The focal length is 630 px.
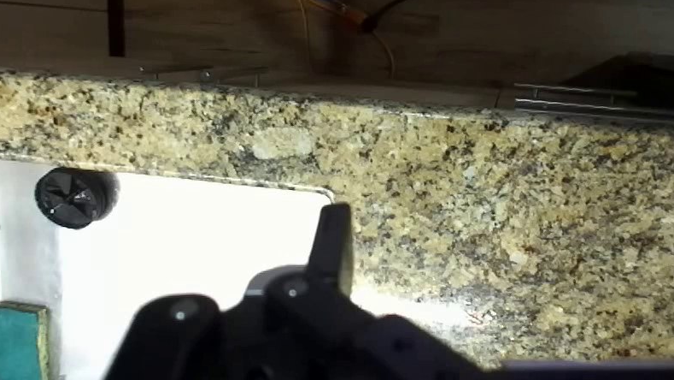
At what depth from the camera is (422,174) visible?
58.7 cm

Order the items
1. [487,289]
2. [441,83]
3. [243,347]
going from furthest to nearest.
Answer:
[441,83] → [487,289] → [243,347]

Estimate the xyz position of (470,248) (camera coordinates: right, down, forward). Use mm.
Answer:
(127, 56, 590)

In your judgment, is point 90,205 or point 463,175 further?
point 90,205

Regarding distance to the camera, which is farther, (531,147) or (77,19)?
(77,19)

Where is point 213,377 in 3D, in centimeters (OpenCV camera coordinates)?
(-2.1, 3.2, 11.1)

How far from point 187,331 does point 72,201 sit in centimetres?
75.2

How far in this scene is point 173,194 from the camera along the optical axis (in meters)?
0.670

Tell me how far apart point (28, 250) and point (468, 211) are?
23.63 inches

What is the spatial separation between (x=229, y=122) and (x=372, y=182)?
0.155 metres

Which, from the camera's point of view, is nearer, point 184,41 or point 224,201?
point 224,201

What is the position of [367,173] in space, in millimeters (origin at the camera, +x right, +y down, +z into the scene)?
(30, -16, 602)

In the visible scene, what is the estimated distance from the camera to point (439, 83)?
1.397 metres

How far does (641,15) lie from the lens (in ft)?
4.026

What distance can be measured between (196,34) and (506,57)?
73.7 cm

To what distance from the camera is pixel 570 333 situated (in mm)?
581

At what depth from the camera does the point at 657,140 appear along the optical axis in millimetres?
521

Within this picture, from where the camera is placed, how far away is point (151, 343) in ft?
0.344

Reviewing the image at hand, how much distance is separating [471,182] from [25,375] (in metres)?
0.692

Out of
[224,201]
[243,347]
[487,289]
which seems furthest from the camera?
[224,201]

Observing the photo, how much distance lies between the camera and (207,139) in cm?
64.3

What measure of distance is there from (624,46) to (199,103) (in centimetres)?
98.5

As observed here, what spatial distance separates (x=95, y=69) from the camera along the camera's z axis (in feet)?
2.417
